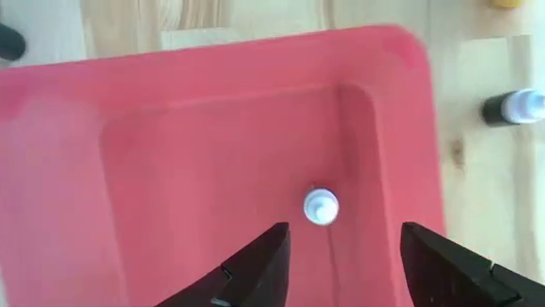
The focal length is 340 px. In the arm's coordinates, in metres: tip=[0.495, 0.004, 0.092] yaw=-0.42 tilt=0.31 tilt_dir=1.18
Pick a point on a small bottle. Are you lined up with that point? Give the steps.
Small bottle: pixel (526, 106)
Going straight down, the gripper lands at: (340, 207)
Error right in the picture ≈ 0.093 m
Error up in the picture ≈ 0.056 m
Picture right, in the arm's axes = (cos(yaw), sin(yaw)) = (cos(-0.42), sin(-0.42)) = (0.913, -0.408)
Picture up, in the arm's axes = (-sin(yaw), cos(yaw)) = (0.408, 0.913)
Move = error right × picture right + error up × picture up = 0.093 × (0.913, -0.408) + 0.056 × (0.408, 0.913) = (0.108, 0.013) m
Goal = tip + move = (0.495, 0.004) + (0.108, 0.013) = (0.603, 0.017) m
Distance to move = √(0.108² + 0.013²) = 0.109 m
Lined up (within 0.02 m)? 0.109 ≥ 0.02, so no
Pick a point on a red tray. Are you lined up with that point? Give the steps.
Red tray: pixel (165, 149)
Going straight down, the gripper lands at: (340, 207)
Error right in the picture ≈ -0.104 m
Error up in the picture ≈ 0.035 m
Picture right, in the arm's axes = (cos(yaw), sin(yaw)) = (cos(-0.42), sin(-0.42)) = (0.913, -0.408)
Picture up, in the arm's axes = (-sin(yaw), cos(yaw)) = (0.408, 0.913)
Move = error right × picture right + error up × picture up = -0.104 × (0.913, -0.408) + 0.035 × (0.408, 0.913) = (-0.081, 0.074) m
Goal = tip + move = (0.495, 0.004) + (-0.081, 0.074) = (0.414, 0.078) m
Distance to move = √((-0.081)² + 0.074²) = 0.110 m
Lined up (within 0.02 m)? 0.110 ≥ 0.02, so no
